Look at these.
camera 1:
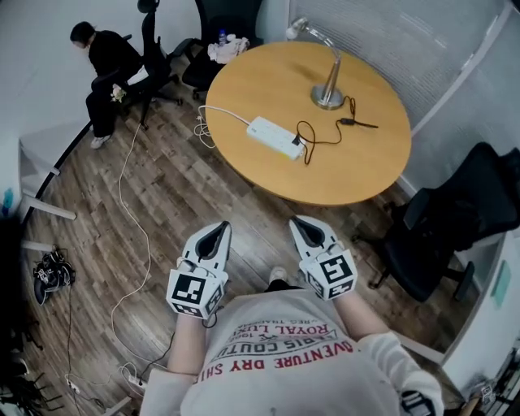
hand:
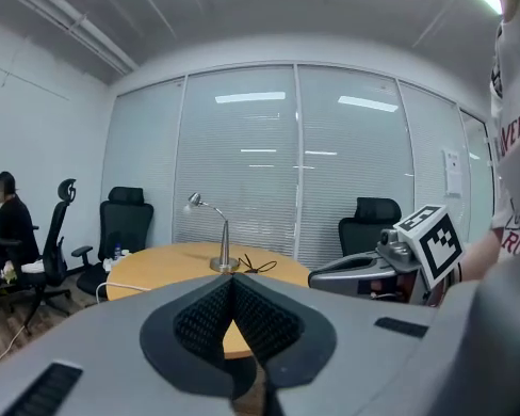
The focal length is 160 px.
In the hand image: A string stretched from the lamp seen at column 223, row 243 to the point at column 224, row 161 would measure 75 centimetres.
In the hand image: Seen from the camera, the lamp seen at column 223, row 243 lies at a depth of 80 centimetres.
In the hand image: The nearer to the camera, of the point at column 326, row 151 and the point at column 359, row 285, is the point at column 359, row 285.
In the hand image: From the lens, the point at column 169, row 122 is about 129 centimetres away.
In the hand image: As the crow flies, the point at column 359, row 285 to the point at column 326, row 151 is 127 centimetres.
